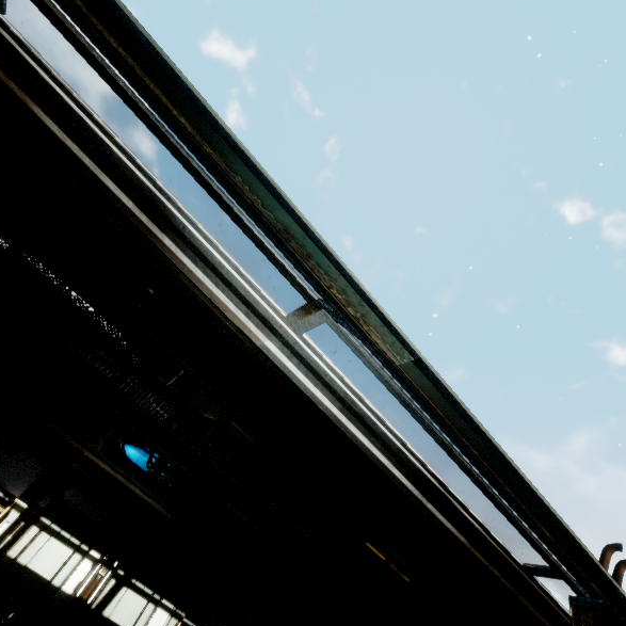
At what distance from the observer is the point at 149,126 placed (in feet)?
6.90

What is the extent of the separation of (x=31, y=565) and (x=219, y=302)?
22.5 ft

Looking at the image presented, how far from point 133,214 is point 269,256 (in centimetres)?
120

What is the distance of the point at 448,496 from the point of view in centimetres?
333

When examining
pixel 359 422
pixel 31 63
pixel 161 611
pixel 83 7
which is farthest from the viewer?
pixel 161 611

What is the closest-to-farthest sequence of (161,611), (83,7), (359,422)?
(83,7) → (359,422) → (161,611)

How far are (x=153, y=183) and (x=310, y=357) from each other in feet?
5.79

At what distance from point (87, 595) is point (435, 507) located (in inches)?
264

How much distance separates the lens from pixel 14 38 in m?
2.10

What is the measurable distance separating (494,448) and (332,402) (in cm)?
194

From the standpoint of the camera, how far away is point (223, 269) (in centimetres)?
263

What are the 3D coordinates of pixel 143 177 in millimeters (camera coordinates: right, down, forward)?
(-1196, -955, 2382)

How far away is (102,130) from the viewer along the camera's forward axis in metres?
2.27

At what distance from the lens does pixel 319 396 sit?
3163mm

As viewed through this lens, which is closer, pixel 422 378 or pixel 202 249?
pixel 422 378

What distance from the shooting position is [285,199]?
999 millimetres

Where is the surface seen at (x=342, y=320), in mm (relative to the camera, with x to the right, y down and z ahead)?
(153, 38, 1764)

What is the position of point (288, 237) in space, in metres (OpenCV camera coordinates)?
(-0.08, -0.24, 1.08)

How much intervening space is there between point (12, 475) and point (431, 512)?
7.27 m

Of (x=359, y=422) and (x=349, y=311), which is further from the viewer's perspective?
(x=359, y=422)

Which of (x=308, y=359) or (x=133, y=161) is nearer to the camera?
(x=133, y=161)

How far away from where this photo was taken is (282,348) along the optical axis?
2.95 metres

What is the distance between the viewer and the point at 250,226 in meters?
2.20
